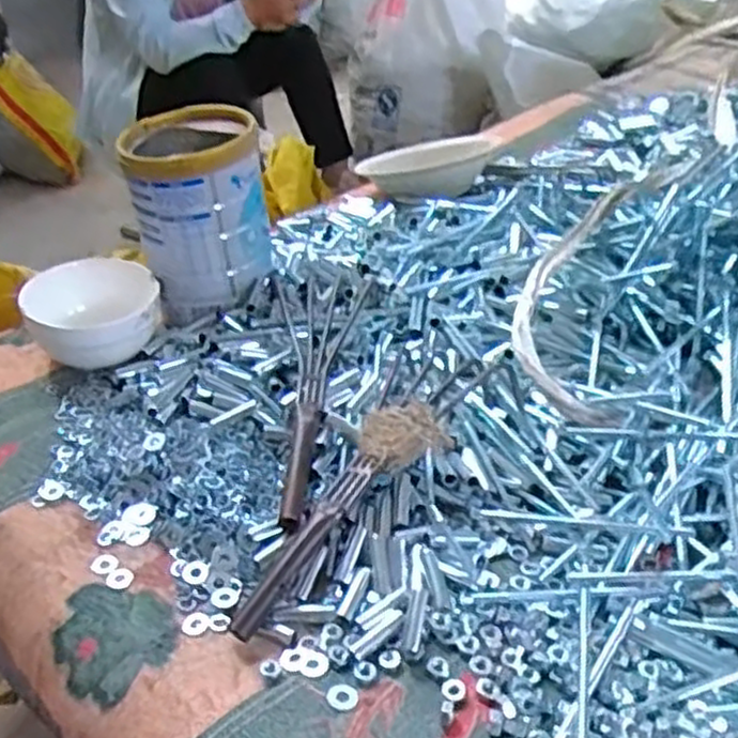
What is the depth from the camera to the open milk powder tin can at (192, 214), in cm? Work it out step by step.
Edges: (178, 109), (231, 308)
Actual span parallel to the image plane ≈ 20.0 cm
Span in pixels = √((231 - 178)² + (308 - 109)²) = 206 px
Focal length ≈ 810 px
Depth = focal length × actual span / span in pixels = 810 × 20.0 / 206 = 78.6 cm
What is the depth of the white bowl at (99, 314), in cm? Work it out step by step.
Edges: (20, 313), (163, 313)
Actual span parallel to the image plane ≈ 14.0 cm
Span in pixels = 163 - 20 = 143 px
Depth = focal length × actual span / span in pixels = 810 × 14.0 / 143 = 79.3 cm
